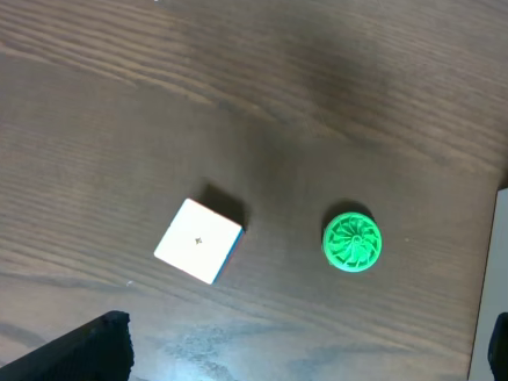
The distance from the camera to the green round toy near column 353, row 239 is 32.7 cm.
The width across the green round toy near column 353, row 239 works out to 5.1 cm.
